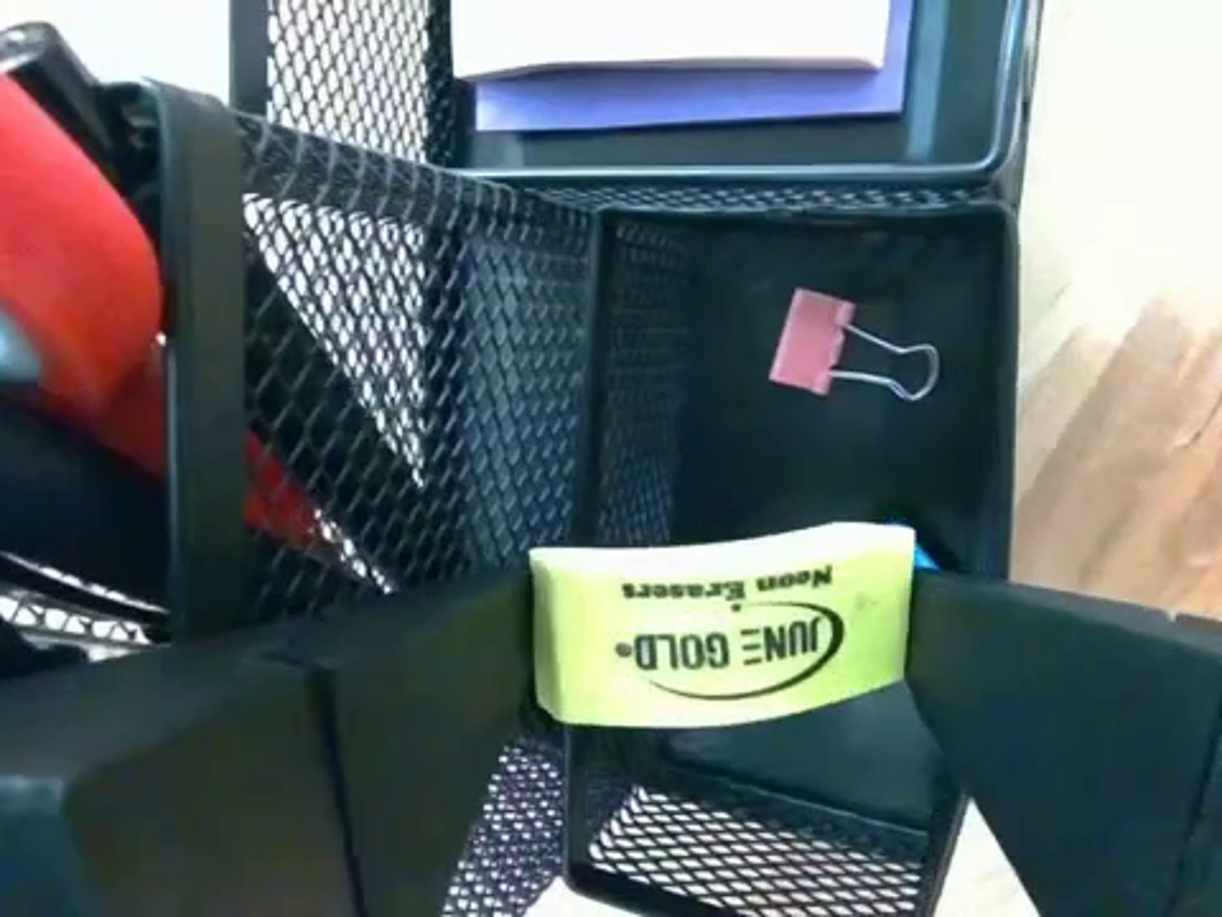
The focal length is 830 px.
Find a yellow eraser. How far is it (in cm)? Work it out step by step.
Pixel: (721, 635)
Opposite edges: (532, 646), (910, 613)
Size in the image = √((910 − 532)² + (646 − 613)²) = 379 px
Actual size ≈ 4.7 cm
Distance = focal length × actual size ÷ size in the image = 830 × 4.7 ÷ 379 = 10.3 cm
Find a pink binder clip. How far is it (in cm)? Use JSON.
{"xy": [810, 342], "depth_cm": 14.0}
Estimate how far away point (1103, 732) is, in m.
0.075
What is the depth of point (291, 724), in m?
0.056
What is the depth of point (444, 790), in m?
0.078
